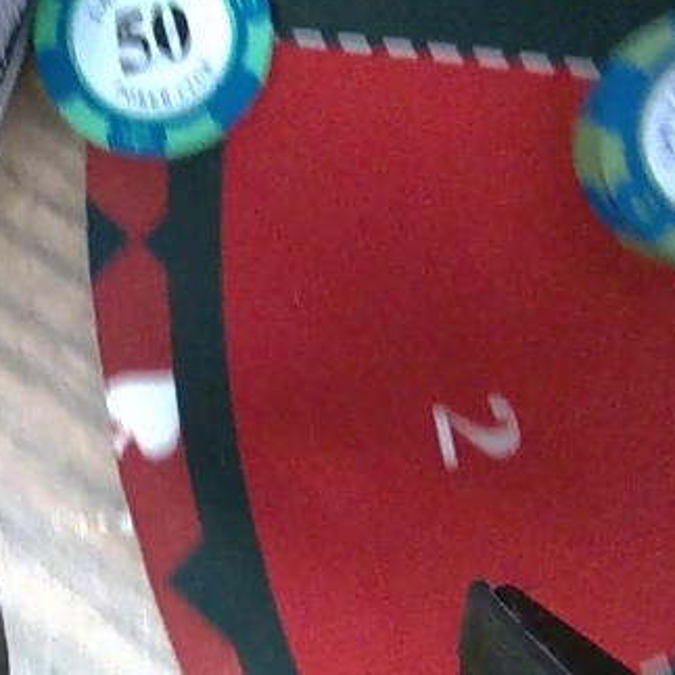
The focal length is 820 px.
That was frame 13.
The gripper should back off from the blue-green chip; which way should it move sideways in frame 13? right
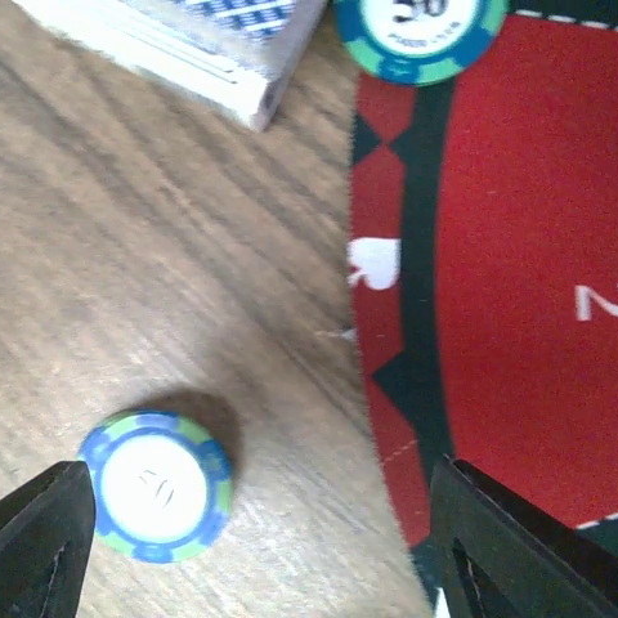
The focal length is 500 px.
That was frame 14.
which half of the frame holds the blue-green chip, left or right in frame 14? right
